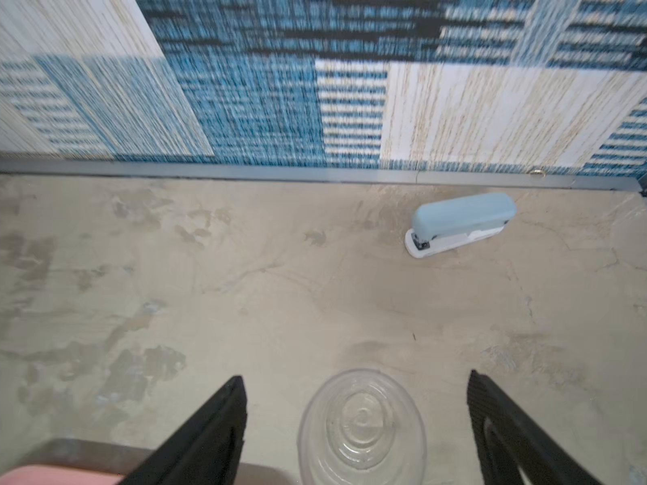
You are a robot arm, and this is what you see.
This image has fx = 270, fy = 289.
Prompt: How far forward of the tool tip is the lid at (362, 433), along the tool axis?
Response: 63 mm

